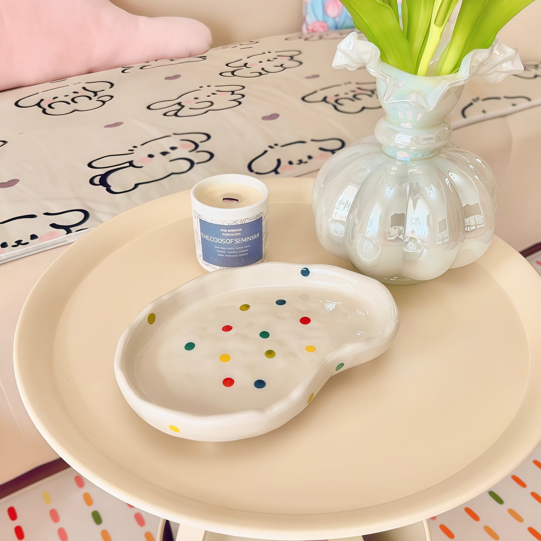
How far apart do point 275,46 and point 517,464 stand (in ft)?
4.13

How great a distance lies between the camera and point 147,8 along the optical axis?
4.67ft

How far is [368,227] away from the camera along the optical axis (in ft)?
1.75

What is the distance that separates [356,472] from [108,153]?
700 mm

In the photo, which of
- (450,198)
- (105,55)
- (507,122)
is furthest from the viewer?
(105,55)

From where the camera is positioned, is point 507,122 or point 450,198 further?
point 507,122

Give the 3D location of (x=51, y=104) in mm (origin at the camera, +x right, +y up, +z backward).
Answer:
(-453, 344, -1091)

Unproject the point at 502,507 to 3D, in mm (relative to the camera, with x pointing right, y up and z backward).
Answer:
(375, -382, -870)

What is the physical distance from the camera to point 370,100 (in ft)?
3.59

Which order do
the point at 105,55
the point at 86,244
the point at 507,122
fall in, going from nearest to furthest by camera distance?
the point at 86,244, the point at 507,122, the point at 105,55

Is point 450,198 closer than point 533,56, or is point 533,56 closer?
point 450,198

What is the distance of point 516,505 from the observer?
87 centimetres

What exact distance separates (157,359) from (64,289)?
0.18 meters

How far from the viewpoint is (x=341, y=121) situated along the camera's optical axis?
1014 millimetres

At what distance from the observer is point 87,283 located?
23.7 inches

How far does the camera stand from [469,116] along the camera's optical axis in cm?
105

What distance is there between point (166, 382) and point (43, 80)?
1046mm

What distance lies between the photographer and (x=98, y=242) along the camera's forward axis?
2.16 feet

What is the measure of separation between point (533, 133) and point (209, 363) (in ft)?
3.10

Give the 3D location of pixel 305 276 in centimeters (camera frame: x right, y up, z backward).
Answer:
(4, -1, -56)

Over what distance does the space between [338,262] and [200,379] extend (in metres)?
0.25

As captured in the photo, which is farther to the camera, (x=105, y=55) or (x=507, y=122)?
(x=105, y=55)

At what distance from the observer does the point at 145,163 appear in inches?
34.9
